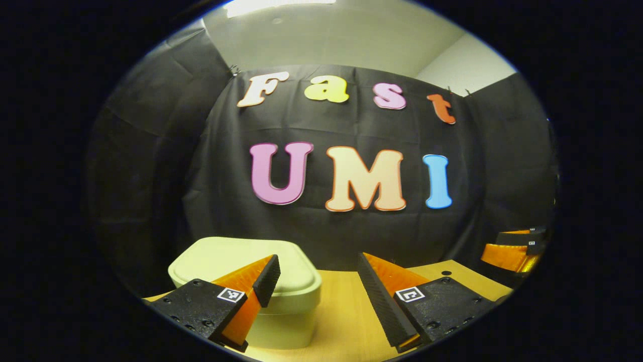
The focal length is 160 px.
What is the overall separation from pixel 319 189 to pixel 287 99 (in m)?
0.54

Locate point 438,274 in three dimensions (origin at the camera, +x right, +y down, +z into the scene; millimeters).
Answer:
(535, 468, 459)

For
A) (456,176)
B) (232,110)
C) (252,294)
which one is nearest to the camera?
(252,294)

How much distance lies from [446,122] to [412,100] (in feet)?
0.80

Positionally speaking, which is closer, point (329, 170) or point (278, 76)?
point (329, 170)

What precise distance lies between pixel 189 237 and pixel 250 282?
869 millimetres

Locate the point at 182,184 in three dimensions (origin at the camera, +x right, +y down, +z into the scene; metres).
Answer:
(-0.684, 0.007, 0.577)

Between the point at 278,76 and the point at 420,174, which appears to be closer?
the point at 420,174

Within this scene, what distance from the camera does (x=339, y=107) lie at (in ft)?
2.25

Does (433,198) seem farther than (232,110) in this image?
No

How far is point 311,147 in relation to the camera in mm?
654

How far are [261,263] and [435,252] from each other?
2.753 feet

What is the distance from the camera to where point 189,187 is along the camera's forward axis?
62.6cm

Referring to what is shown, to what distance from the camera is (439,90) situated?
0.65m

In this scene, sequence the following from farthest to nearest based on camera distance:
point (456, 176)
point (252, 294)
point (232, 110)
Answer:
point (232, 110) > point (456, 176) > point (252, 294)

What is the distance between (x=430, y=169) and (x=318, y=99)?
65.3 centimetres

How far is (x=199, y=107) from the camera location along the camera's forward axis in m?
0.56

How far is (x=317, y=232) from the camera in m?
0.64

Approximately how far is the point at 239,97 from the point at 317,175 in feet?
2.28

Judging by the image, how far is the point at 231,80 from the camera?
0.72 m

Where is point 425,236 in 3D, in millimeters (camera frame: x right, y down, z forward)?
(494, 285, 598)

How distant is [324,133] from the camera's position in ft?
2.18

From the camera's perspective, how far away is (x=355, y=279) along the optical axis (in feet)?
1.69
